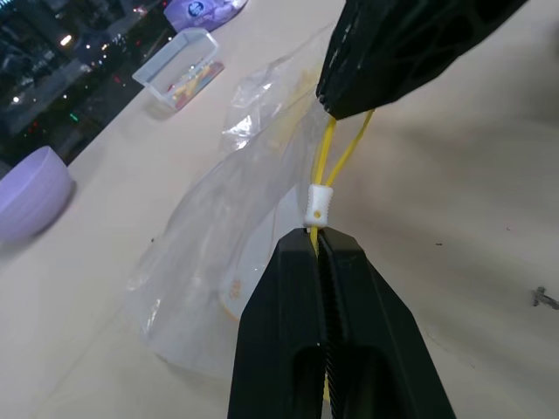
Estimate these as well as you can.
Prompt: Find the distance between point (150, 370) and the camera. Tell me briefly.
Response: The distance from the camera to point (150, 370) is 7.1 inches.

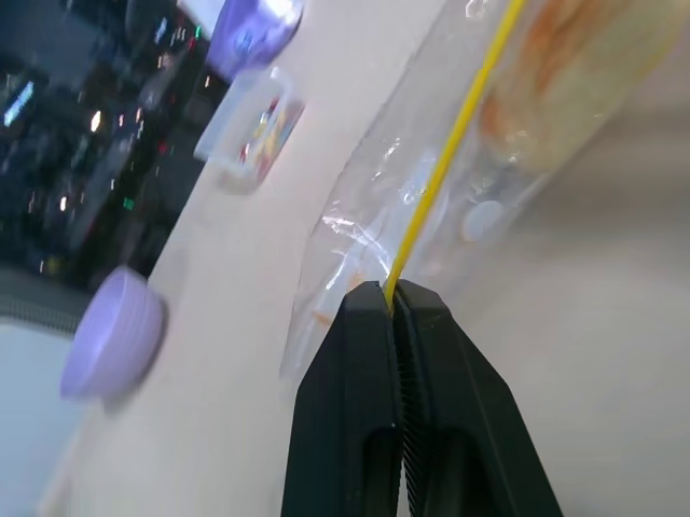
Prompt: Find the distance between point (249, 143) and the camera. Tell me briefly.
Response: The distance from the camera to point (249, 143) is 17.0 inches.

